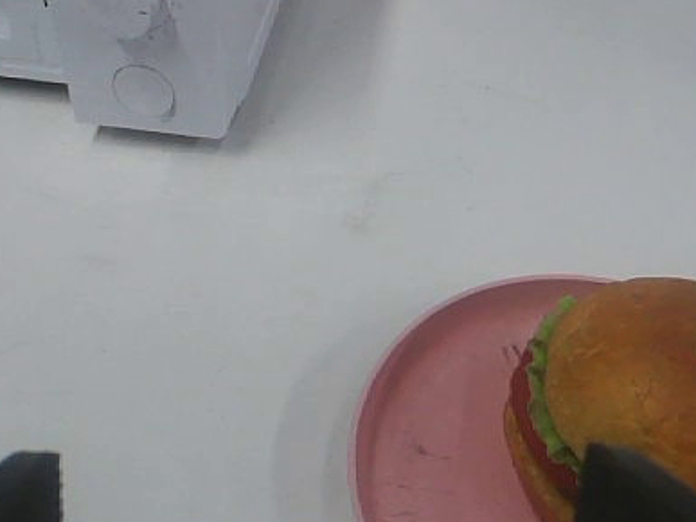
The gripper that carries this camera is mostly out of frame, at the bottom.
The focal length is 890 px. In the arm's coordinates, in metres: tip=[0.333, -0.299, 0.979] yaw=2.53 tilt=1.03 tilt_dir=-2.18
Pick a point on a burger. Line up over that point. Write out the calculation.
Burger: pixel (669, 405)
Where the gripper would land: below the image
Error right in the image: about 0.128 m
Error up in the image: about 0.108 m
Image right, in the arm's axes = (cos(yaw), sin(yaw)) = (cos(2.53), sin(2.53)) = (-0.819, 0.574)
Image up, in the arm's axes = (-sin(yaw), cos(yaw)) = (-0.574, -0.819)
Move = error right * image right + error up * image up = 0.128 * (-0.819, 0.574) + 0.108 * (-0.574, -0.819) = (-0.167, -0.015) m
Target = tip + move = (0.333, -0.299) + (-0.167, -0.015) = (0.166, -0.314) m
Distance to move = sqrt((-0.167)^2 + (-0.015)^2) = 0.168 m
Already lined up (within 0.02 m)? 0.168 >= 0.02, so no
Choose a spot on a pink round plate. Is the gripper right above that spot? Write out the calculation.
Pink round plate: pixel (436, 479)
Where the gripper would land: below the image
Error right in the image: about 0.061 m
Error up in the image: about 0.124 m
Image right, in the arm's axes = (cos(yaw), sin(yaw)) = (cos(2.53), sin(2.53)) = (-0.819, 0.574)
Image up, in the arm's axes = (-sin(yaw), cos(yaw)) = (-0.574, -0.819)
Move = error right * image right + error up * image up = 0.061 * (-0.819, 0.574) + 0.124 * (-0.574, -0.819) = (-0.121, -0.067) m
Target = tip + move = (0.333, -0.299) + (-0.121, -0.067) = (0.212, -0.366) m
Distance to move = sqrt((-0.121)^2 + (-0.067)^2) = 0.138 m
Lined up (within 0.02 m)? 0.138 >= 0.02, so no
